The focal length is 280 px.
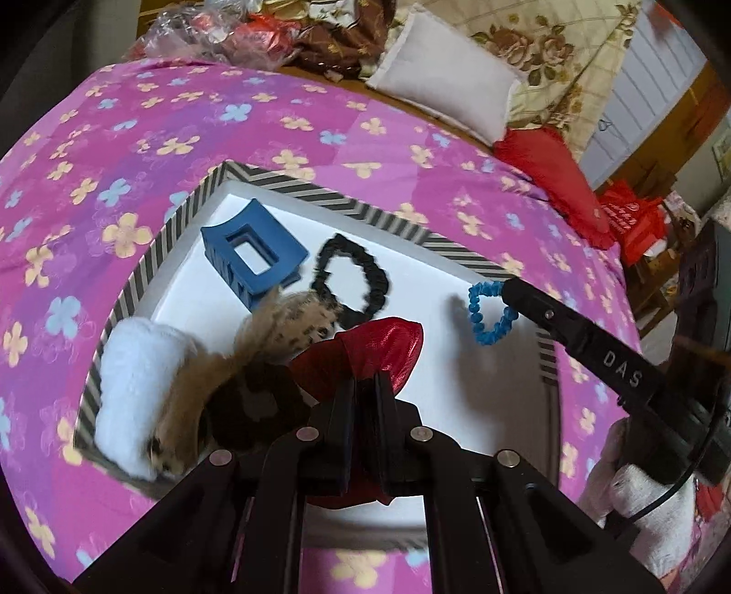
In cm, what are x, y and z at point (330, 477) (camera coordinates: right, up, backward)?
(-1.0, -4.7, -6.7)

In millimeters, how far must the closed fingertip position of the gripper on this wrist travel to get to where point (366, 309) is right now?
78

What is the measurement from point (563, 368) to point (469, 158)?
367mm

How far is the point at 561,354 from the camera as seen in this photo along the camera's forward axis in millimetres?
284

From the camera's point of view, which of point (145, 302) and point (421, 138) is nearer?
point (145, 302)

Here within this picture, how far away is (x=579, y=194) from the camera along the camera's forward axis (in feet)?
1.710

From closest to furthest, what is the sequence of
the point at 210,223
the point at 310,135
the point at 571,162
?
the point at 210,223, the point at 310,135, the point at 571,162

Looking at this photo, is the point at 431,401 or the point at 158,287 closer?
the point at 158,287

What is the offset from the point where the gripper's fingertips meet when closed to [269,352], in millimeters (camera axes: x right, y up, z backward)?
(-51, 11, -11)

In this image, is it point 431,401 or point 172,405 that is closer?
point 172,405

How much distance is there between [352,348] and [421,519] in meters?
0.139

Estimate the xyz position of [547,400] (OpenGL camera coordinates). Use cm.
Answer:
(16.7, -8.6, -21.0)

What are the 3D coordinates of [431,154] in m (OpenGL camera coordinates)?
(0.096, 0.224, -0.363)

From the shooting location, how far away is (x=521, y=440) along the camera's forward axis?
20.7 cm

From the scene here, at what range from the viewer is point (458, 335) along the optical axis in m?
0.231

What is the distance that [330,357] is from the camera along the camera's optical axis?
0.120m

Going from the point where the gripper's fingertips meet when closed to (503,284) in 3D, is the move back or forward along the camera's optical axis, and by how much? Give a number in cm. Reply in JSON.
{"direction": "forward", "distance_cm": 3.4}

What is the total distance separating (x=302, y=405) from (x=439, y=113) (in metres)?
0.746

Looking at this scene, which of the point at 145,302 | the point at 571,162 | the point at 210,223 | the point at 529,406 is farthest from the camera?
the point at 571,162

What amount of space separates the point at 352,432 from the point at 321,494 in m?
0.023

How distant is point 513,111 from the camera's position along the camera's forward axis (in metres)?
0.655

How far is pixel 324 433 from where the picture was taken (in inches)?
3.23

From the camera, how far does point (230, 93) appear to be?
0.300 meters

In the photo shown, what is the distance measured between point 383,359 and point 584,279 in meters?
0.514

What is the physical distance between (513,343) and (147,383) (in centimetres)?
29.5

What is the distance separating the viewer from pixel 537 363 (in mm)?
236

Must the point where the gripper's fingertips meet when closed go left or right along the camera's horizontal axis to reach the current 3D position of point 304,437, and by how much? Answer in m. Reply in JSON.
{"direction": "left", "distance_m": 0.019}
